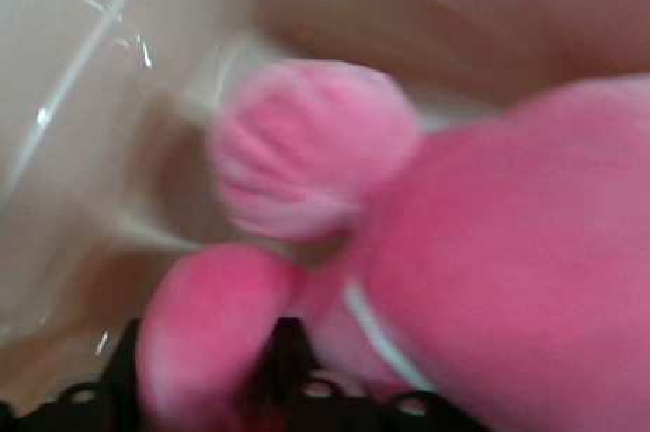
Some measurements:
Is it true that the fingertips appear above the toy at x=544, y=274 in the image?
nope

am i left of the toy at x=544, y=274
yep

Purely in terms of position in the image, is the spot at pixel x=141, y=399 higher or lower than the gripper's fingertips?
lower

